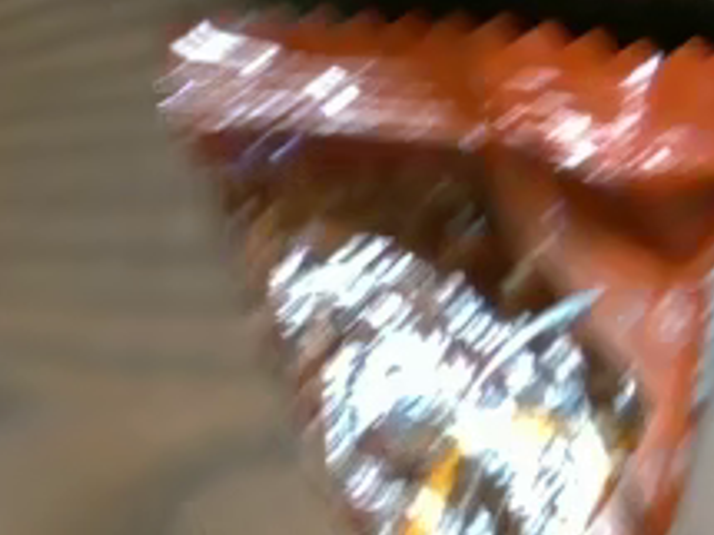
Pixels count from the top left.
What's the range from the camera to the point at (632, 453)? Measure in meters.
Approximately 0.101m

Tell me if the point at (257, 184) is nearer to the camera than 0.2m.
Yep

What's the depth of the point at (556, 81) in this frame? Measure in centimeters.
Approximately 8.9cm

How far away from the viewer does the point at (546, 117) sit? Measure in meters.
Approximately 0.091m

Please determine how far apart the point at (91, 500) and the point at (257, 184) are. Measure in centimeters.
Approximately 11.1cm

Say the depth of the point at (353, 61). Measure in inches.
Approximately 3.6in

